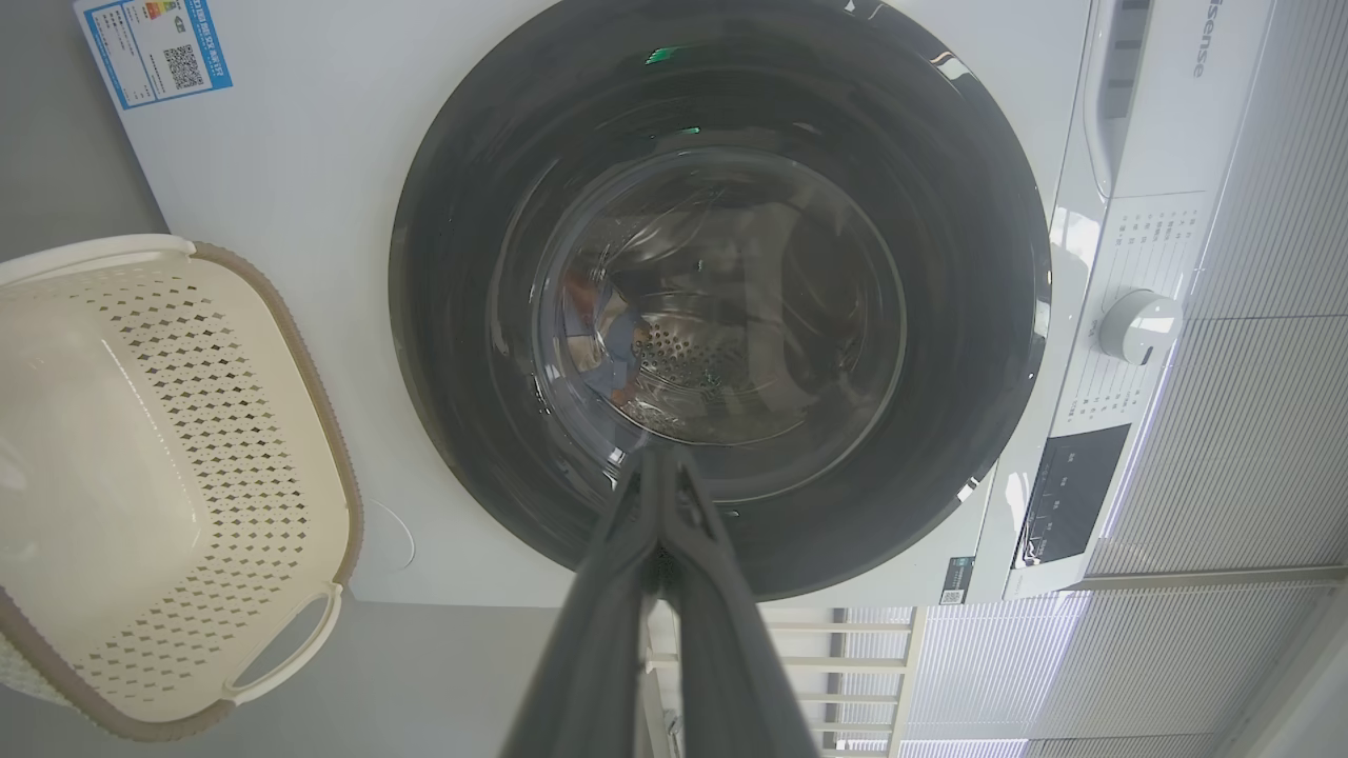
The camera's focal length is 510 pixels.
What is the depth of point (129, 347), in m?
0.38
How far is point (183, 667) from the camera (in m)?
0.33
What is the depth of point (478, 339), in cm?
38.4
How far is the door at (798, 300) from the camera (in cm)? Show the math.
True size ≈ 44.6 cm
Opposite edges: (390, 300), (1033, 300)
Apparent size = 1033 - 390 = 643 px
Distance from the camera = focal length × true size / apparent size = 510 × 44.6 / 643 = 35.4 cm
